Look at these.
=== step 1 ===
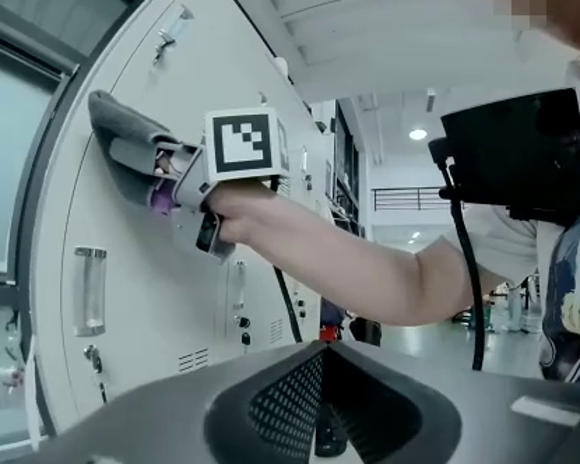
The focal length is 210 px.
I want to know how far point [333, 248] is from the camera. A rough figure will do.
about 22 centimetres
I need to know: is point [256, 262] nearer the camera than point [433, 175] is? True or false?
true
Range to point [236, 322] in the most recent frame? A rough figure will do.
about 44 centimetres
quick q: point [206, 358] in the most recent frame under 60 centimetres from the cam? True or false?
true
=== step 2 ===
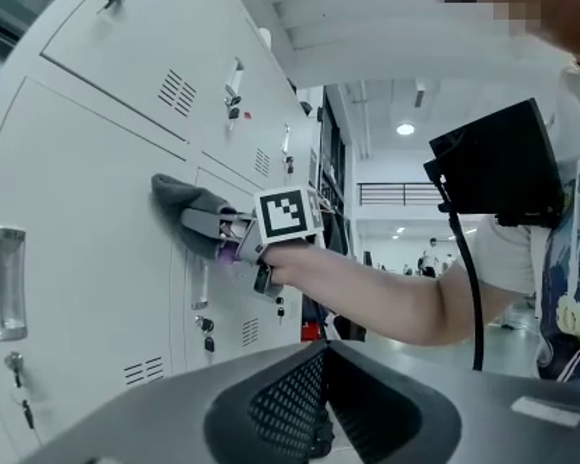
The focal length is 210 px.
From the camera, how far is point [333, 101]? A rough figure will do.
about 409 centimetres
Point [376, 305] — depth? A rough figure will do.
about 26 centimetres
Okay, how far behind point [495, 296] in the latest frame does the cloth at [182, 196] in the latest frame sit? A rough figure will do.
about 11 centimetres
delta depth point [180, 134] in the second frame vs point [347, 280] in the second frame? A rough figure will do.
about 6 centimetres
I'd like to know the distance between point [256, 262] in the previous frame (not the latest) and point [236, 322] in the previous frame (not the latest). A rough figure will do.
about 15 centimetres
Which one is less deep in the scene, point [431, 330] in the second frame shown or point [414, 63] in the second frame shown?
point [431, 330] in the second frame shown
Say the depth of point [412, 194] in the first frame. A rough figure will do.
about 523 centimetres
